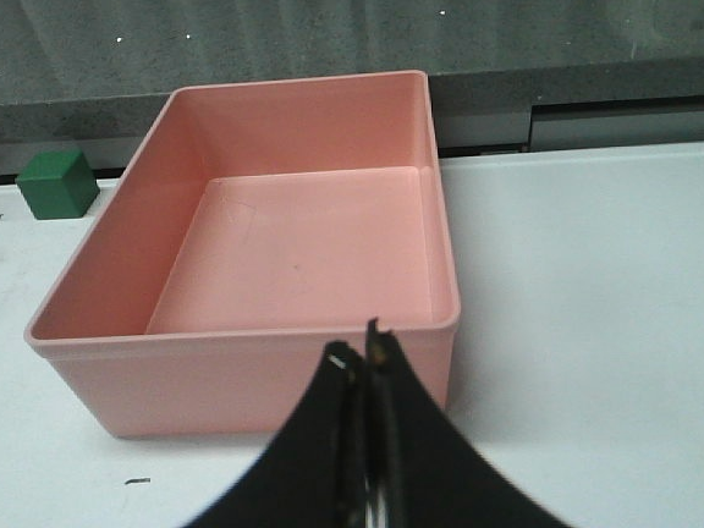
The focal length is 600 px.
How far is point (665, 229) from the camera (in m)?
0.505
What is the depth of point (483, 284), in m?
0.474
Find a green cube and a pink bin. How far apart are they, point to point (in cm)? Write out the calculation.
Green cube: pixel (58, 185), depth: about 57.5 cm
Pink bin: pixel (273, 219), depth: about 56.0 cm
Offset in the image plane: about 20.8 cm
Depth offset = 57.5 - 56.0 = 1.5 cm
Total distance = sqrt(offset in the image plane^2 + depth offset^2) = sqrt(20.8^2 + 1.5^2) = 20.9 cm
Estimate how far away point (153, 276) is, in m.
0.482
